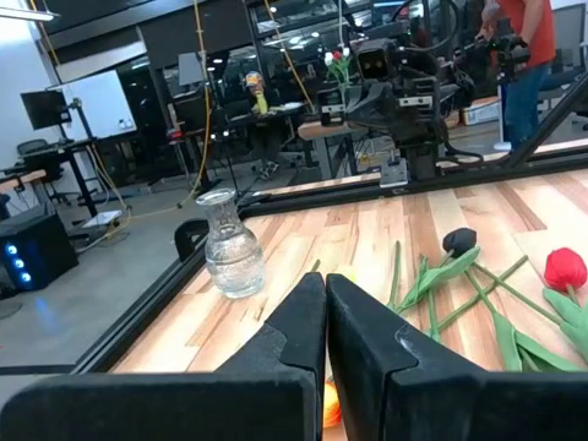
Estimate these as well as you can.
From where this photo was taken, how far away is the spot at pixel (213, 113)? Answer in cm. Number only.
454.5
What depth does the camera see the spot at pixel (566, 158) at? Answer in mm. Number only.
673
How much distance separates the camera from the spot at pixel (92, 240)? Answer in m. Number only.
3.959
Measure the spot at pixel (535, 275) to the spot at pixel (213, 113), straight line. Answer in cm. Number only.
448.4
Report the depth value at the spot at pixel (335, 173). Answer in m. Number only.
2.405
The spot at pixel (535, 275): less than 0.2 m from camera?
no
